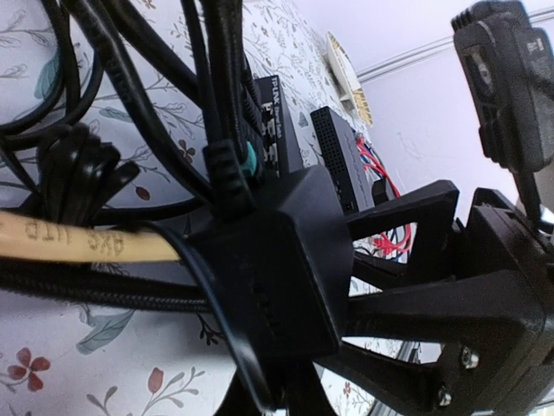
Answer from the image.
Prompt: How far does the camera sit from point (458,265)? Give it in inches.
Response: It's roughly 5.0 inches from the lens.

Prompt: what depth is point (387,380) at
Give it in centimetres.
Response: About 8.5 centimetres from the camera.

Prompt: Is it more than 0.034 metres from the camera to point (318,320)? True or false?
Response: true

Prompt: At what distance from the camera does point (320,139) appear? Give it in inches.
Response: 14.1 inches from the camera.

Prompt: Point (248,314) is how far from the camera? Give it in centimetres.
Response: 6.9 centimetres.

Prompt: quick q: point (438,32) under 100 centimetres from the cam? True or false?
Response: true

